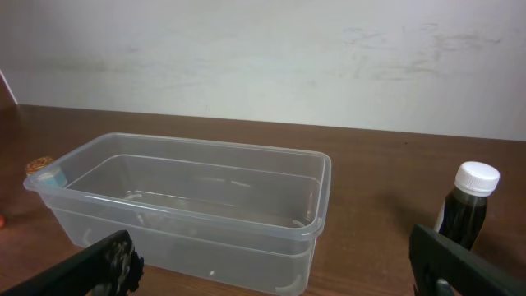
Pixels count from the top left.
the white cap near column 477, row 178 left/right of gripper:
right
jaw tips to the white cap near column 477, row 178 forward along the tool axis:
138 millimetres
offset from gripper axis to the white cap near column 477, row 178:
right: 198 millimetres and down: 56 millimetres
